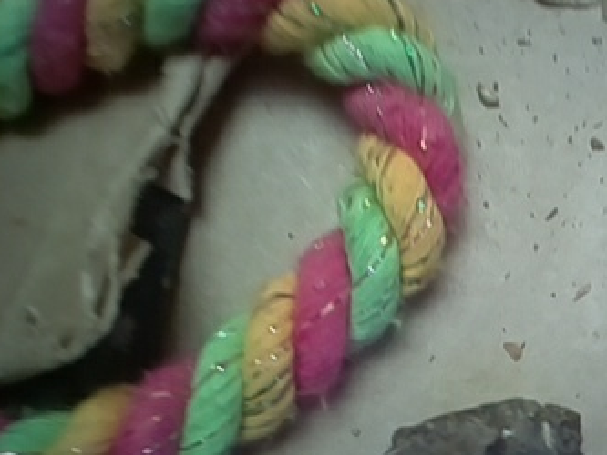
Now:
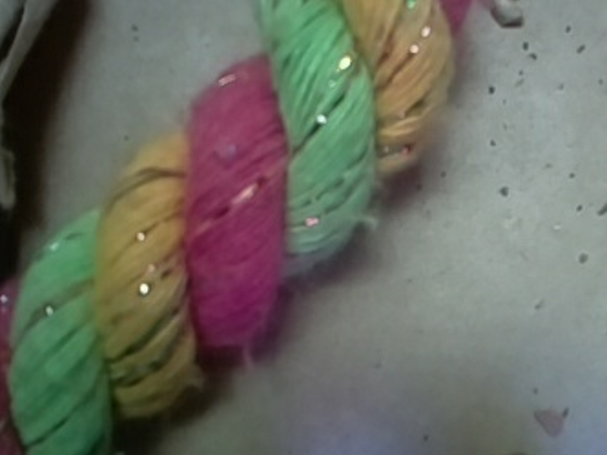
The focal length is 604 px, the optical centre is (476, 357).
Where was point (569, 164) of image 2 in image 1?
[527, 190]
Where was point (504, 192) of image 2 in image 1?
[485, 205]
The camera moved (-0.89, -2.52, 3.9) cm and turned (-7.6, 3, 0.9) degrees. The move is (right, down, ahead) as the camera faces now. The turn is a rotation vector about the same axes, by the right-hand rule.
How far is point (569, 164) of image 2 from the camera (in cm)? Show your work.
Same point in image 1: (527, 190)
Lens distortion: small
Corrected for the turn = (527, 190) rotated by (7.6, -3, -0.9) degrees = (493, 100)
Parallax in x = 493 − 569 = -76 px
Pixels from centre = 493 − 476 = 17 px
Depth = (focal length × move right − pixels from centre × move ahead) / parallax = (604 × (-0.89) − 17 × 3.9) / (-76) = (-537.56 − 66.3) / (-76) = -603.86 / (-76) = 7.9 cm
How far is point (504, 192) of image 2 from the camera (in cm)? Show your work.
Same point in image 1: (485, 205)
Lens distortion: small
Corrected for the turn = (485, 205) rotated by (7.6, -3, -0.9) degrees = (450, 116)
Parallax in y = 116 − 192 = -76 px
Pixels from centre = 116 − 357 = -241 px
Depth = (focal length × move down − pixels from centre × move ahead) / parallax = (604 × (-2.52) − (-241) × 3.9) / (-76) = (-1522.08 − (-939.9)) / (-76) = -582.18 / (-76) = 7.7 cm
